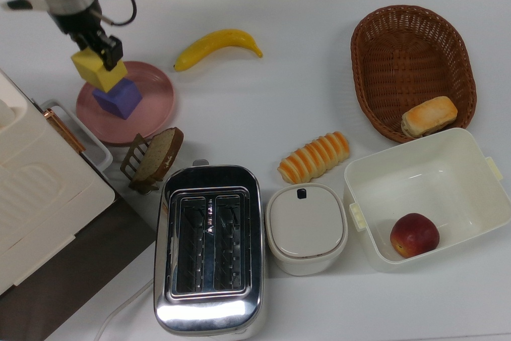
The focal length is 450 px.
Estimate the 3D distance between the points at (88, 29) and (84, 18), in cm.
2.4
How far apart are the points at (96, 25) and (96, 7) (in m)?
0.030
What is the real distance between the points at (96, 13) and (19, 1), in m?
0.104
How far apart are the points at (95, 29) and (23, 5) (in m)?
0.104
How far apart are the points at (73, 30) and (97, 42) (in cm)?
4.9
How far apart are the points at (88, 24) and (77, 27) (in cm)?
1.7
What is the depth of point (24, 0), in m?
0.632
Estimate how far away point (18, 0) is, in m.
0.631
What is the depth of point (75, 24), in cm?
69.3
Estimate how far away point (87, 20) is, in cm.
69.8
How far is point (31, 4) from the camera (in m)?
0.640
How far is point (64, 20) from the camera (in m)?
0.683
